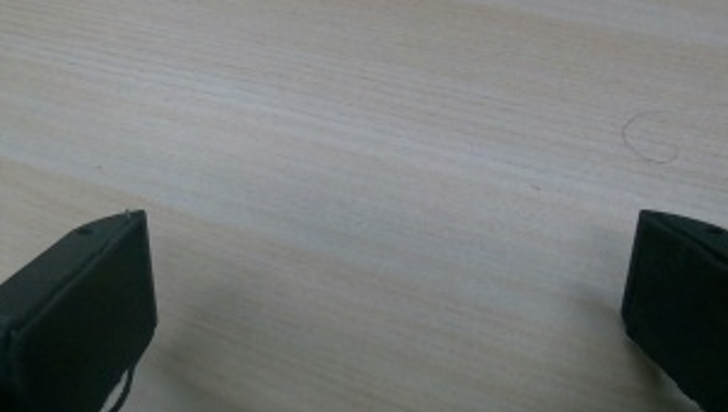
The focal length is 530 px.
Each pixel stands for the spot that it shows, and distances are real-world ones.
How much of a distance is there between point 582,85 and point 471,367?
7.7 cm

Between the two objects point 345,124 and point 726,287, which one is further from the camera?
point 345,124

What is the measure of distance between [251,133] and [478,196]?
0.185 ft

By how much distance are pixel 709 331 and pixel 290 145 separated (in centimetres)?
9.0

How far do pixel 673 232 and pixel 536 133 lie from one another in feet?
0.17

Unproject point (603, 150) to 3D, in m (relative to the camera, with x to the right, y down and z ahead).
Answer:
(0.056, -0.013, 0.126)

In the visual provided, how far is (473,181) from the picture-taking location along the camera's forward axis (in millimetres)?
122

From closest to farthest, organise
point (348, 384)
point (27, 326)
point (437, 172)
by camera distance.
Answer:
point (27, 326) < point (348, 384) < point (437, 172)

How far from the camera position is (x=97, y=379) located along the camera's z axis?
2.70 inches

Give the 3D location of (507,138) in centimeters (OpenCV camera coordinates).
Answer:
(3.4, -1.6, 12.7)

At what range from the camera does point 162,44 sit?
140 mm

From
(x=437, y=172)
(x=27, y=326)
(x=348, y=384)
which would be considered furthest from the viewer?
(x=437, y=172)

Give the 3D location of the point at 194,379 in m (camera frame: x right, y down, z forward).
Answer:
(-0.034, 0.034, 0.103)

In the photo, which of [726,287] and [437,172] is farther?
[437,172]

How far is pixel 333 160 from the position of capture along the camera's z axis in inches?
4.90

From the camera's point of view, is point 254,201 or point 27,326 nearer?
point 27,326

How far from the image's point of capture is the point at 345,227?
0.384 ft

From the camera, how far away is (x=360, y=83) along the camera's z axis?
0.442ft

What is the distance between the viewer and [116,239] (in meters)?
0.07

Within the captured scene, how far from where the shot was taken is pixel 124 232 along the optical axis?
0.241ft

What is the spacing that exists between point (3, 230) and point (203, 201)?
4.6cm

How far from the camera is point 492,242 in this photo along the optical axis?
11.6 cm
